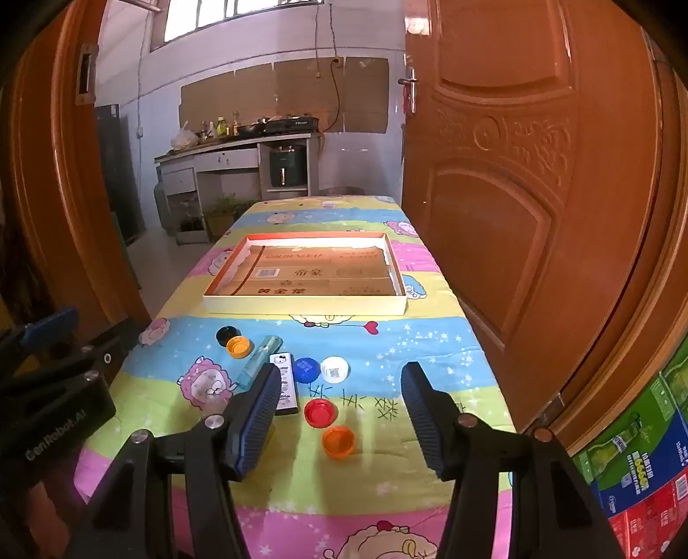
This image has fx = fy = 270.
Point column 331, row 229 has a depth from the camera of 65 cm.
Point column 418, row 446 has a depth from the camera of 21 cm.
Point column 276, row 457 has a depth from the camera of 20 cm.
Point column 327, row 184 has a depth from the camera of 212 cm.
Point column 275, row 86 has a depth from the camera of 170 cm.
